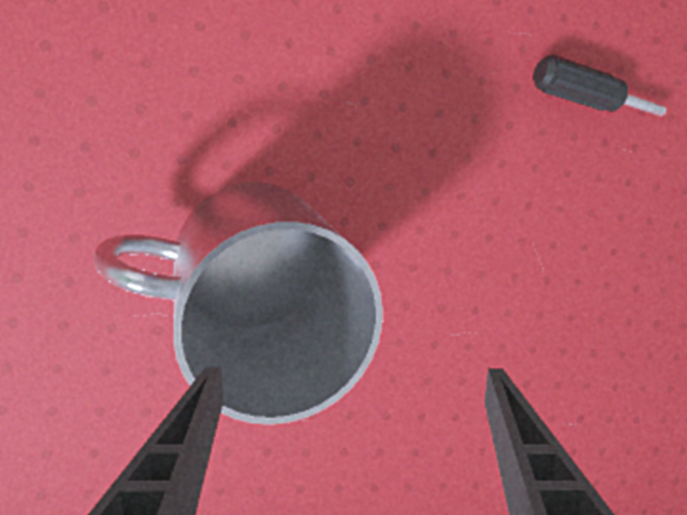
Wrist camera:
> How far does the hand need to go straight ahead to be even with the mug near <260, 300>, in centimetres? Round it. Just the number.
18
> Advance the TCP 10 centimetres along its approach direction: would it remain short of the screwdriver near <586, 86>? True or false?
True.
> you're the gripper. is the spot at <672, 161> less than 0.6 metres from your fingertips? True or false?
True.
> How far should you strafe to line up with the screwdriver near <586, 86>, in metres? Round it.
right 0.14
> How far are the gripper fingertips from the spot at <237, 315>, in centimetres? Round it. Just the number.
21
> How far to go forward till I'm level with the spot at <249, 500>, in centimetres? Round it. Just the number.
15
